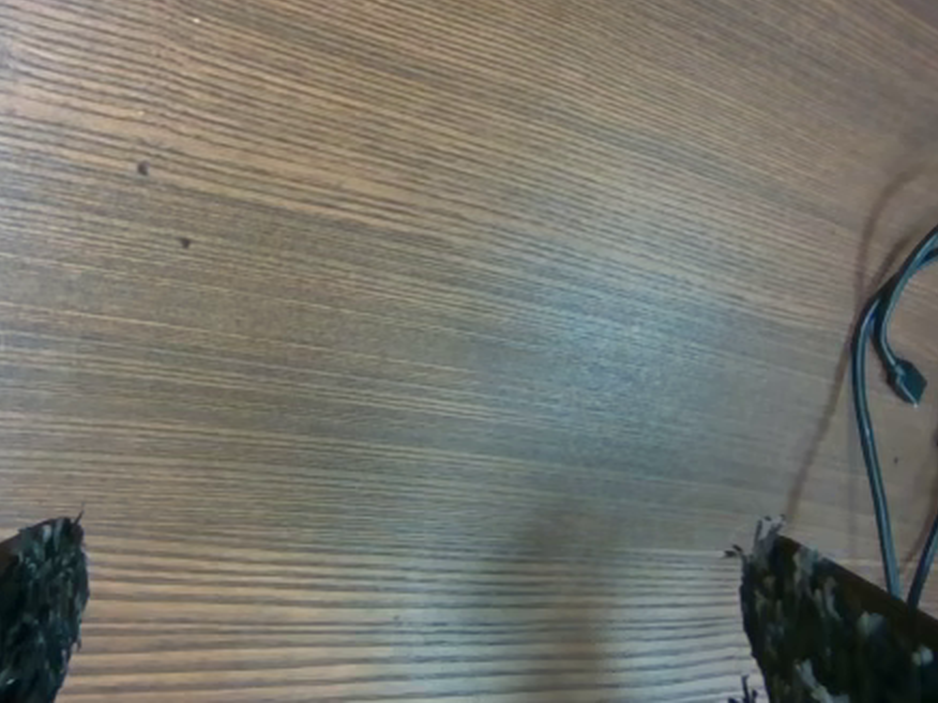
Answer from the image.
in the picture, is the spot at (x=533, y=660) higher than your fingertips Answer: no
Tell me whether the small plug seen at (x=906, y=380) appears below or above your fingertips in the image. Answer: above
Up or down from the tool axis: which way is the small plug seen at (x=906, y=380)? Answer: down
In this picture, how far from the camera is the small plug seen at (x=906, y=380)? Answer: around 359 millimeters
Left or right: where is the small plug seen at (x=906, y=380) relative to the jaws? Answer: right
